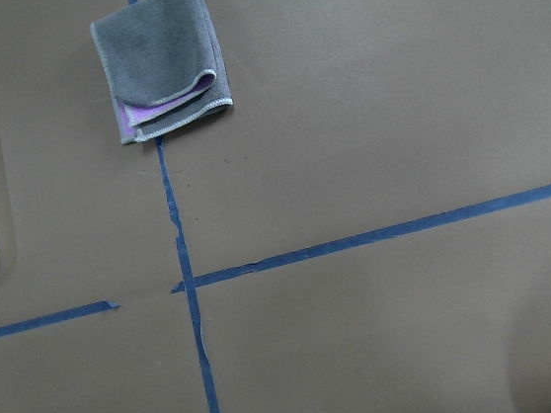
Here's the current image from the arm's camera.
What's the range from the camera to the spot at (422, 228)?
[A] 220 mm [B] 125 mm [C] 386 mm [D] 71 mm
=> C
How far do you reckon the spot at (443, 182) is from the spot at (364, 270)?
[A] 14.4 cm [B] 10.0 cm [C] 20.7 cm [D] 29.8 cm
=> B
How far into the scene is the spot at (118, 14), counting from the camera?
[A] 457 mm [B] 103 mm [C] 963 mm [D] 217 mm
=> A
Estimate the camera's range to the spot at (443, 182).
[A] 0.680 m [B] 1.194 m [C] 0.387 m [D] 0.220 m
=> C
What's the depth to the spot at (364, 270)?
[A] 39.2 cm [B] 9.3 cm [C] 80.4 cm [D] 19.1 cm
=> A
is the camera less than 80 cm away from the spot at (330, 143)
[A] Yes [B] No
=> A
